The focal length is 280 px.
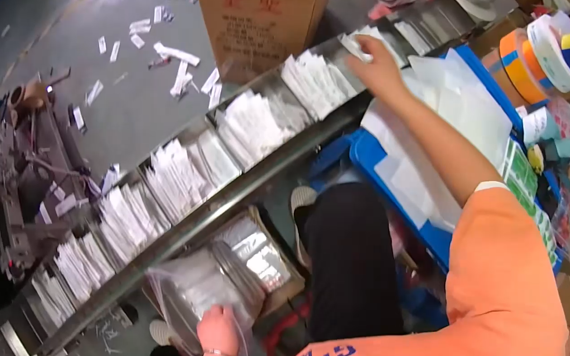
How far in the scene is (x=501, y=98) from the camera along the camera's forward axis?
0.503 m

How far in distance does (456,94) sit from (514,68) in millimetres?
313

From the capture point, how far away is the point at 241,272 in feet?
2.234

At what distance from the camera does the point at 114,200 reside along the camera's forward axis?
0.425 meters

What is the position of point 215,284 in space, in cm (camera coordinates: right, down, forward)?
(-13.9, 20.6, 50.7)

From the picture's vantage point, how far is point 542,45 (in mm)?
383

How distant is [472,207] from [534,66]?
61.0cm

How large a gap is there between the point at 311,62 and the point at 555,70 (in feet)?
1.979

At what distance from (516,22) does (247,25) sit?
1045 mm

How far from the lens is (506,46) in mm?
531

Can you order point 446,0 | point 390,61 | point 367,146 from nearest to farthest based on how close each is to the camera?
point 390,61
point 367,146
point 446,0

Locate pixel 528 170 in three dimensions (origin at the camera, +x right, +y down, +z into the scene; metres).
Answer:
(0.553, -0.026, 0.457)

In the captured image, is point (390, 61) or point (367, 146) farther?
point (367, 146)

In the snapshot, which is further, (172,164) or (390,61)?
(172,164)

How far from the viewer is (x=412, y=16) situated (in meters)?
0.626

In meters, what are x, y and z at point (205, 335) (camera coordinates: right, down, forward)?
(-0.146, 0.271, 0.416)

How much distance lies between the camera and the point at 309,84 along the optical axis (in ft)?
1.560

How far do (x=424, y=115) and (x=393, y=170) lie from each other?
11.9 cm

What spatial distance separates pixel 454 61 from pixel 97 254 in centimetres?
84.7

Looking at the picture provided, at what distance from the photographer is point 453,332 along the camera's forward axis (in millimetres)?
193

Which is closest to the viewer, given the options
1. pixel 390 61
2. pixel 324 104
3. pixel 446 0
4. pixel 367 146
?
pixel 390 61

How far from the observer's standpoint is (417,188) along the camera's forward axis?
1.385 feet
